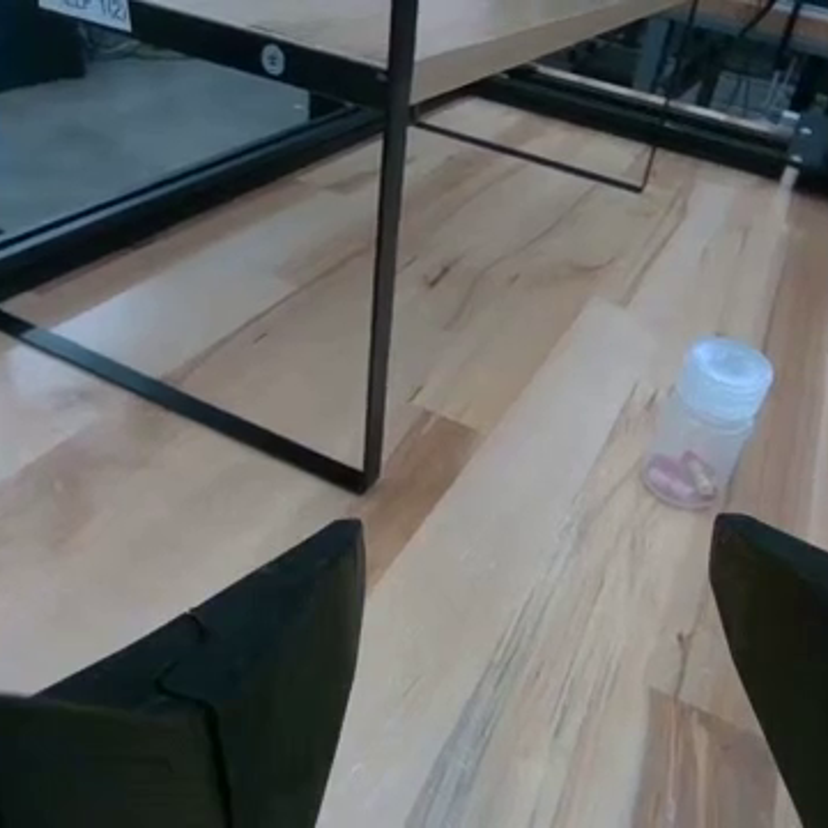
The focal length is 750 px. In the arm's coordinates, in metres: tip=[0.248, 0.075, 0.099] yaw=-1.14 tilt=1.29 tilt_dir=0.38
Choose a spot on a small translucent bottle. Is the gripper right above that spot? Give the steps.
Small translucent bottle: at (725, 378)
Going straight down, the gripper lands: below the image
Gap right in the image ≈ 0.091 m
Gap up in the image ≈ 0.148 m
Image right, in the arm's axes = (cos(yaw), sin(yaw)) = (cos(-1.14), sin(-1.14)) = (0.418, -0.909)
Image up, in the arm's axes = (-sin(yaw), cos(yaw)) = (0.909, 0.418)
Move = gap right × image right + gap up × image up = 0.091 × (0.418, -0.909) + 0.148 × (0.909, 0.418) = (0.173, -0.021) m
Goal = tip + move = (0.248, 0.075) + (0.173, -0.021) = (0.421, 0.054) m
Length of the move = √(0.173² + (-0.021)²) = 0.174 m
Lined up (within 0.02 m)? 0.174 ≥ 0.02, so no
